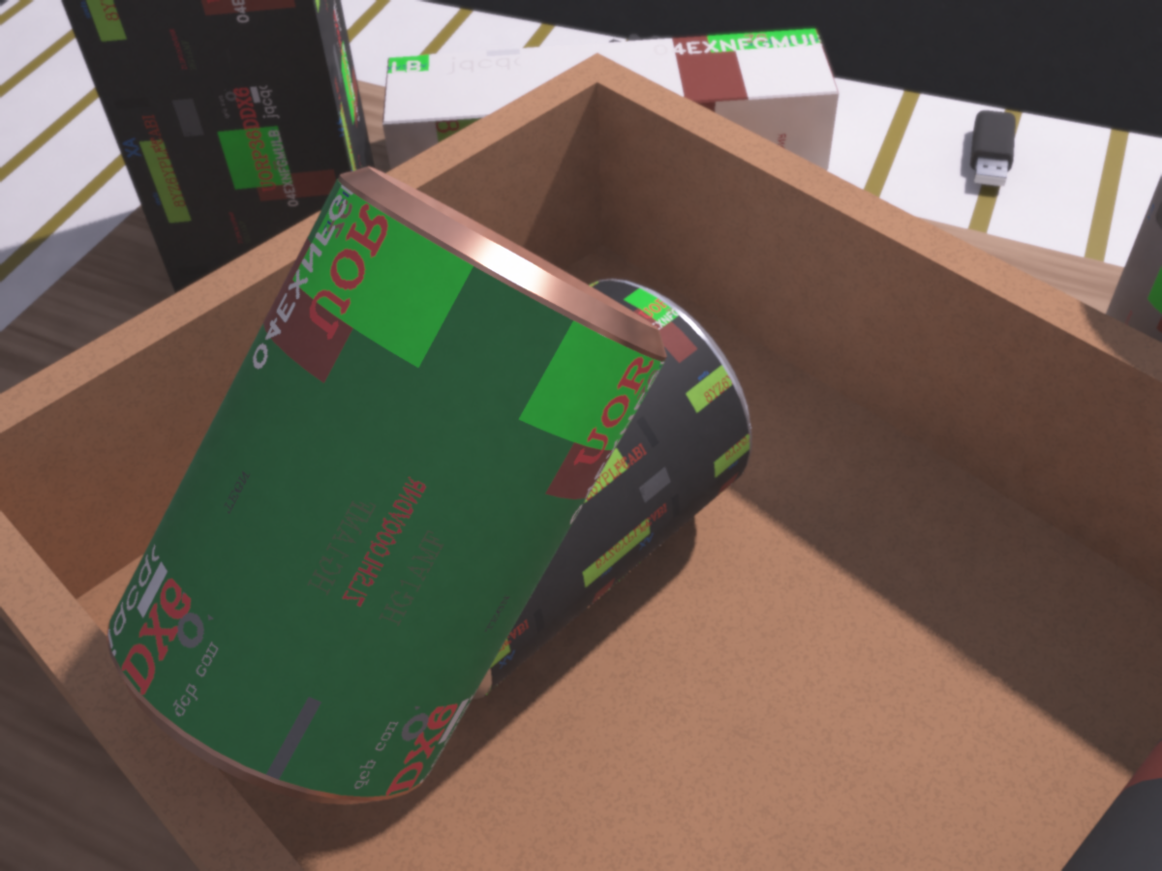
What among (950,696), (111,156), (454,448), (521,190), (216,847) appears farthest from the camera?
(111,156)

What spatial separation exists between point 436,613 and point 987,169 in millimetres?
352

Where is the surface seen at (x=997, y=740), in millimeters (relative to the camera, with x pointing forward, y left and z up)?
(325, -113, -83)

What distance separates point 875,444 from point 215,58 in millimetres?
247

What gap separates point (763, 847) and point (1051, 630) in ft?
0.357

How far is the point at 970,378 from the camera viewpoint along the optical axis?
361 mm

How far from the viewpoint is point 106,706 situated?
26.0cm

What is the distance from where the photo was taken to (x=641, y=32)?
93.1 cm

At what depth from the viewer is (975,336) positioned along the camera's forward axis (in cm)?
35.0

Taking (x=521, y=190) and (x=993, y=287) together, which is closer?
(x=993, y=287)

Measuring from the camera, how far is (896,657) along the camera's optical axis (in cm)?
34.2

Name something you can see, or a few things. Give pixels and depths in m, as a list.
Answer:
- USB stick (993, 146): 0.487 m

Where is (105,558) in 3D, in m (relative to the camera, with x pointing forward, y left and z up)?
(0.366, 0.145, -0.038)

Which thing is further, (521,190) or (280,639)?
(521,190)

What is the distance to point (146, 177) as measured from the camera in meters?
0.415

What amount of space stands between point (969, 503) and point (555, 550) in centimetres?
18.5

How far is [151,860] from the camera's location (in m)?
0.314

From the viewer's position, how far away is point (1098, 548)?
0.362 m
